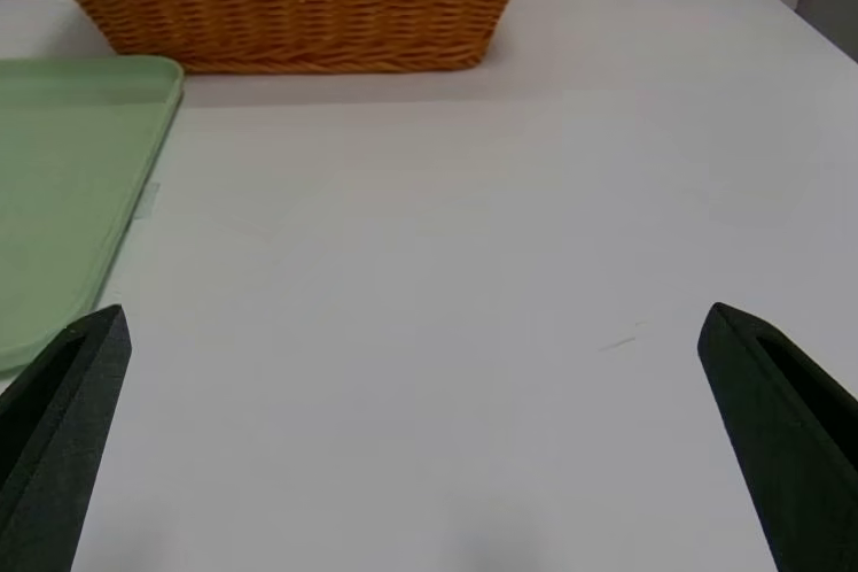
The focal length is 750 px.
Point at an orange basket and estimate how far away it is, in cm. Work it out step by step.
Location: (232, 7)
Opposite edges: (82, 8), (504, 8)
Span in pixels = 504 - 82 = 422 px
Actual span ≈ 23.5 cm
Distance = focal length · actual span / span in pixels = 750 · 23.5 / 422 = 41.8 cm
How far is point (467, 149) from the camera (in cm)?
37.4
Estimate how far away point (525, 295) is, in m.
0.290
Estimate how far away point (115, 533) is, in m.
0.217
